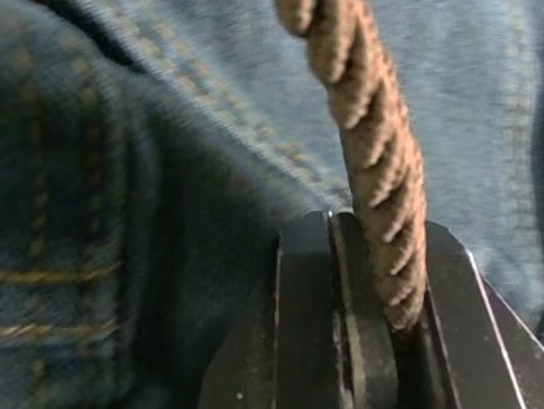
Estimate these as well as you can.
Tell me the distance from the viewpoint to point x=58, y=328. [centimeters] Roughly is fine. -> 9 cm.
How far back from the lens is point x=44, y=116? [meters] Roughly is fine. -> 0.09 m.
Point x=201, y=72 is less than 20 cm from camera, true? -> Yes.
